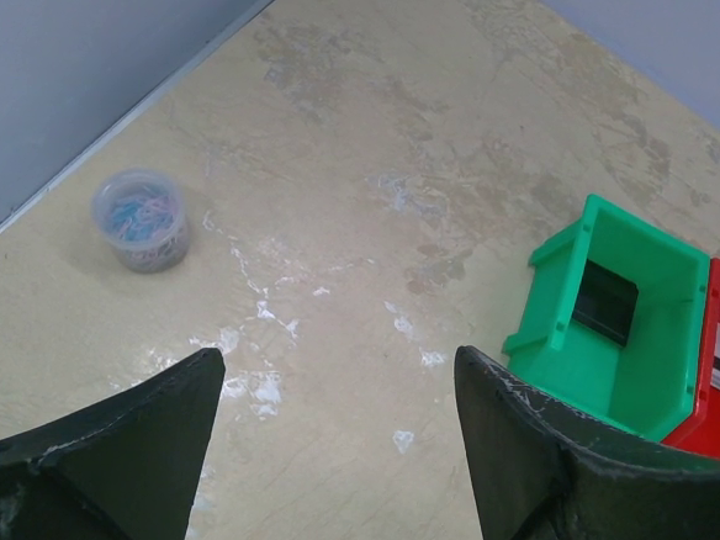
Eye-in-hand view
Q: What's the distance from my viewpoint to the spot at (185, 482)?
A) 4.5 inches
B) 2.8 inches
C) 1.8 inches
A: A) 4.5 inches
Q: depth from camera for the spot at (546, 250)
A) 16.6 inches
B) 7.7 inches
A: A) 16.6 inches
Q: What distance separates the spot at (646, 384) from the camera?
A) 25.3 inches
B) 9.1 inches
C) 15.2 inches
A: C) 15.2 inches
Q: When you look at this photo, can you tell me which of the two, the spot at (645, 315) or the spot at (355, 449), is positioned farther away from the camera that took it?
A) the spot at (355, 449)
B) the spot at (645, 315)
A: B) the spot at (645, 315)
